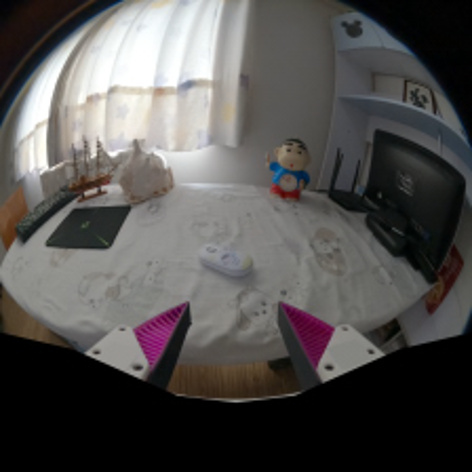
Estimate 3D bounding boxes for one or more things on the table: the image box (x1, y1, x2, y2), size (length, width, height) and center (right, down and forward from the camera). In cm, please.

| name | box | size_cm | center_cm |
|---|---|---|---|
| white remote control | [198, 244, 253, 276] | [9.7, 4.3, 2.5] | [-2.0, 4.7, 33.1] |

